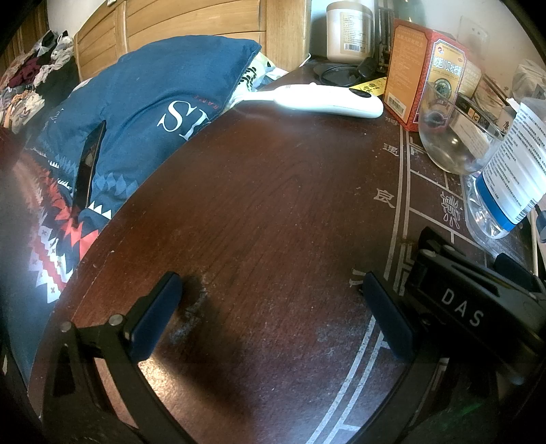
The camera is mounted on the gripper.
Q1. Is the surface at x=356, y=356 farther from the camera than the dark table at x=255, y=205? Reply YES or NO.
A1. NO

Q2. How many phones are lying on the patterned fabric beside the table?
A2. Just one

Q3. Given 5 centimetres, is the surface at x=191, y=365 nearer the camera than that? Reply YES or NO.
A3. NO

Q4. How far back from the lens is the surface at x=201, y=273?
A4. 12.1 centimetres

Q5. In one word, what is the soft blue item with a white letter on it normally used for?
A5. Resting

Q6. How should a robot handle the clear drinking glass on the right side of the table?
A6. Gently, without squeezing hard

